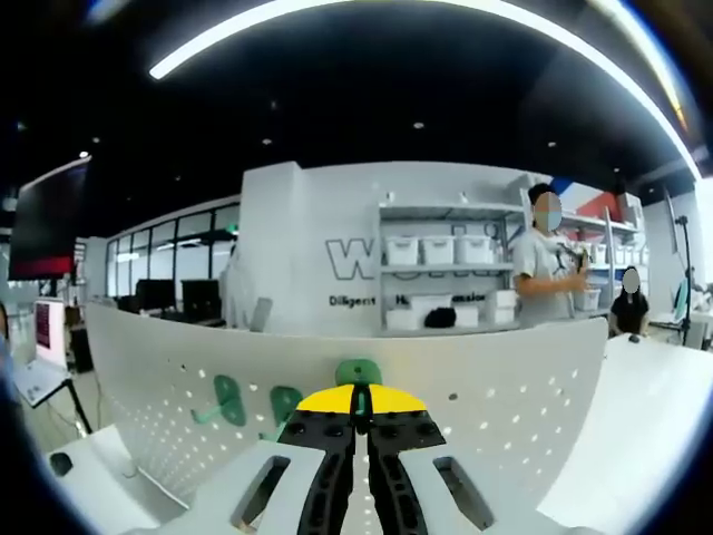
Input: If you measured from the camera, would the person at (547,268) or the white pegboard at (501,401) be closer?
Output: white pegboard
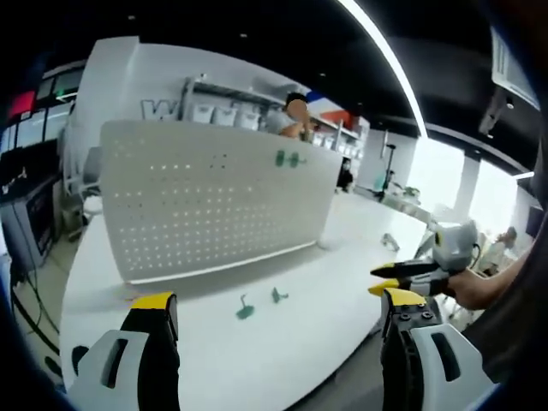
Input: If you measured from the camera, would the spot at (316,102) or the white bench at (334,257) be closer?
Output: white bench at (334,257)
